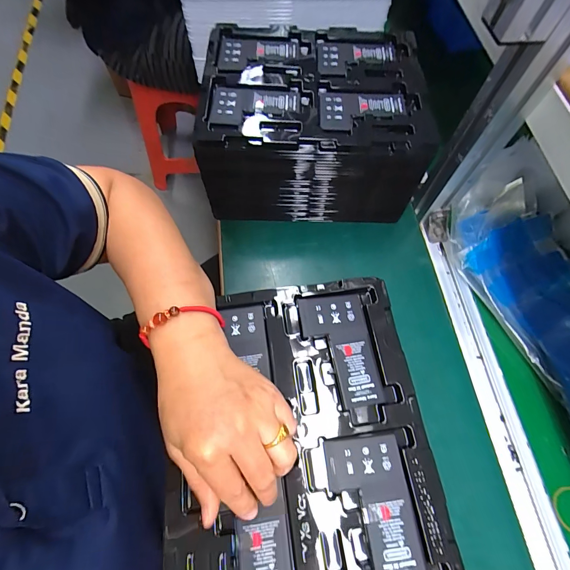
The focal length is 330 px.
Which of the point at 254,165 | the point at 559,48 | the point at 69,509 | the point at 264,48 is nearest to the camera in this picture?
the point at 69,509

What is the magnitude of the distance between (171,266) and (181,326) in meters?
0.067

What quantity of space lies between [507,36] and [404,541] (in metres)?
0.402

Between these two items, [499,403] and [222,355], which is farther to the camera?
[499,403]

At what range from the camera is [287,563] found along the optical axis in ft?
0.801

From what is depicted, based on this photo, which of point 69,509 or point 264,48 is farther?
point 264,48

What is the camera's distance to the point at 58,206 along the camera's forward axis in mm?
262

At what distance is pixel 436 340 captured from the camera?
1.421ft

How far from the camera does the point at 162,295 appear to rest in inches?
10.64

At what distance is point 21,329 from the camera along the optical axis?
0.215 m

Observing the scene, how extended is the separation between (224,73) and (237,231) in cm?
20.1

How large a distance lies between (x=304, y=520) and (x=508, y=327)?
343 millimetres

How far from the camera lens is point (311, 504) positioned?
25.3cm

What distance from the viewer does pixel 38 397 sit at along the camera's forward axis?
210 mm

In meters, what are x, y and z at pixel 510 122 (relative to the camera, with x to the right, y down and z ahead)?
(0.234, -0.168, 0.337)

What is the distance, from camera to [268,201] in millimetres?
452

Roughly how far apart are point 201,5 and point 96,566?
2.208ft

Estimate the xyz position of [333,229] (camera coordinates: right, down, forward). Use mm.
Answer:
(73, -83, 487)

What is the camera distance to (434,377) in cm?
40.9

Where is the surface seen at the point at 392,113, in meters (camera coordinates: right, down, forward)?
(0.128, -0.204, 0.387)

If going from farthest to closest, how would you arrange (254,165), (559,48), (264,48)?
(264,48)
(254,165)
(559,48)

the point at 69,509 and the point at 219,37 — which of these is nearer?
the point at 69,509
